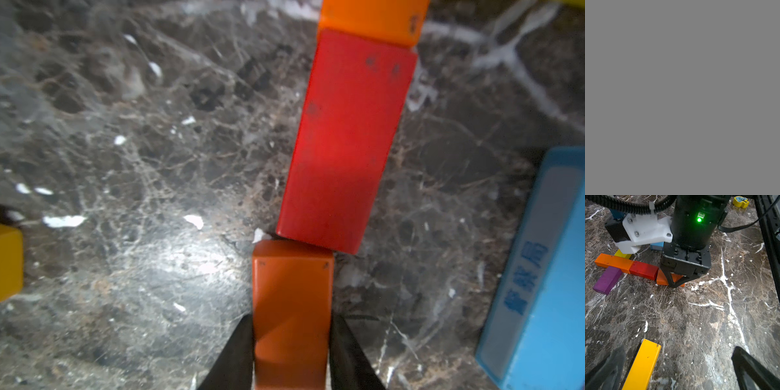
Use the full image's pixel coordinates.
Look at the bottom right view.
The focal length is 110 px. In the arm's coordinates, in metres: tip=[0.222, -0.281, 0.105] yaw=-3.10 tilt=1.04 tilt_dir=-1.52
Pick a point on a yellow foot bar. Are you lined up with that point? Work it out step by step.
Yellow foot bar: at (643, 364)
Going straight down, the gripper lands at: (677, 357)
Offset right in the image ~ -0.049 m
Offset up in the image ~ -0.009 m
Image right, in the arm's axes = (cos(yaw), sin(yaw)) = (cos(-3.10), sin(-3.10)) = (-0.999, -0.042)
Image up, in the arm's axes = (-sin(yaw), cos(yaw)) = (0.042, -0.999)
Move = offset right * image right + offset up * image up = -0.049 * (-0.999, -0.042) + (-0.009) * (0.042, -0.999) = (0.049, 0.011) m
Target = tip + move = (0.222, -0.281) + (0.049, 0.011) = (0.271, -0.270) m
Length of the move = sqrt(0.049**2 + 0.011**2) = 0.050 m
Lined up (within 0.02 m)? 0.050 >= 0.02, so no
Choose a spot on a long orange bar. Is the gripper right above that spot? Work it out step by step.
Long orange bar: at (613, 261)
Going straight down, the gripper lands at: (677, 357)
Offset right in the image ~ -0.148 m
Offset up in the image ~ 0.180 m
Image right, in the arm's axes = (cos(yaw), sin(yaw)) = (cos(-3.10), sin(-3.10)) = (-0.999, -0.042)
Image up, in the arm's axes = (-sin(yaw), cos(yaw)) = (0.042, -0.999)
Move = offset right * image right + offset up * image up = -0.148 * (-0.999, -0.042) + 0.180 * (0.042, -0.999) = (0.155, -0.174) m
Target = tip + move = (0.222, -0.281) + (0.155, -0.174) = (0.377, -0.455) m
Length of the move = sqrt(0.155**2 + (-0.174)**2) = 0.233 m
Lined up (within 0.02 m)? 0.233 >= 0.02, so no
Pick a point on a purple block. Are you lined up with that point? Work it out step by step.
Purple block: at (607, 280)
Going straight down, the gripper lands at: (677, 357)
Offset right in the image ~ -0.146 m
Offset up in the image ~ 0.129 m
Image right, in the arm's axes = (cos(yaw), sin(yaw)) = (cos(-3.10), sin(-3.10)) = (-0.999, -0.042)
Image up, in the arm's axes = (-sin(yaw), cos(yaw)) = (0.042, -0.999)
Move = offset right * image right + offset up * image up = -0.146 * (-0.999, -0.042) + 0.129 * (0.042, -0.999) = (0.151, -0.123) m
Target = tip + move = (0.222, -0.281) + (0.151, -0.123) = (0.373, -0.404) m
Length of the move = sqrt(0.151**2 + (-0.123)**2) = 0.195 m
Lined up (within 0.02 m)? 0.195 >= 0.02, so no
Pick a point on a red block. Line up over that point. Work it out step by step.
Red block: at (644, 269)
Going straight down, the gripper lands at: (677, 357)
Offset right in the image ~ -0.073 m
Offset up in the image ~ 0.157 m
Image right, in the arm's axes = (cos(yaw), sin(yaw)) = (cos(-3.10), sin(-3.10)) = (-0.999, -0.042)
Image up, in the arm's axes = (-sin(yaw), cos(yaw)) = (0.042, -0.999)
Move = offset right * image right + offset up * image up = -0.073 * (-0.999, -0.042) + 0.157 * (0.042, -0.999) = (0.080, -0.154) m
Target = tip + move = (0.222, -0.281) + (0.080, -0.154) = (0.302, -0.435) m
Length of the move = sqrt(0.080**2 + (-0.154)**2) = 0.174 m
Lined up before moving (within 0.02 m)? 0.174 >= 0.02, so no
